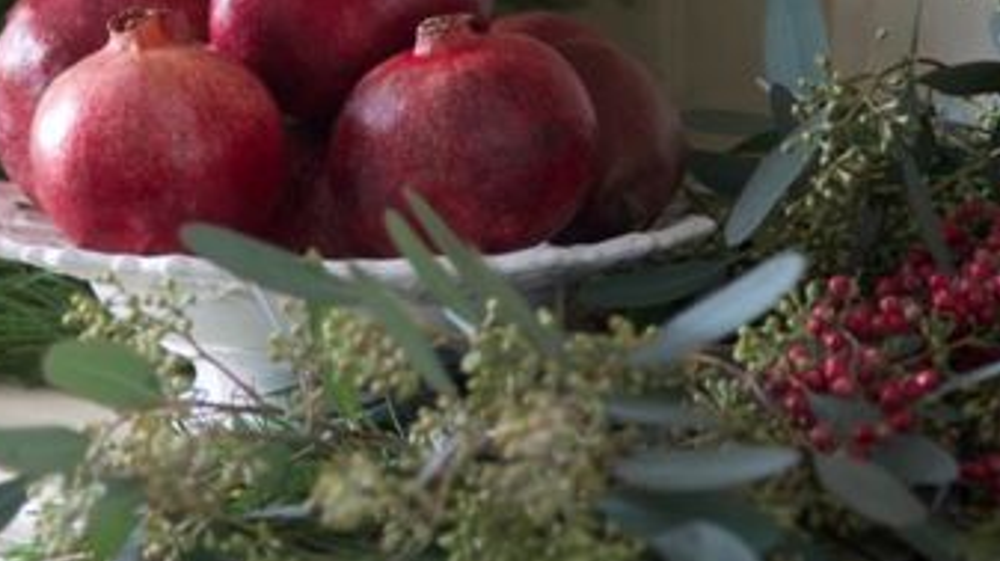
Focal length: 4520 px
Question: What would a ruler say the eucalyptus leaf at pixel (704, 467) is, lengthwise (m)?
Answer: Around 0.05 m long.

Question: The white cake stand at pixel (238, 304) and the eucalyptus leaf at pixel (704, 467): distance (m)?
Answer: I'd say 0.23 m.

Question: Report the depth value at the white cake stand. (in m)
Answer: Its depth is about 1.48 m.

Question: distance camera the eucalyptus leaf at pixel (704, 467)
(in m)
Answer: Around 1.31 m.

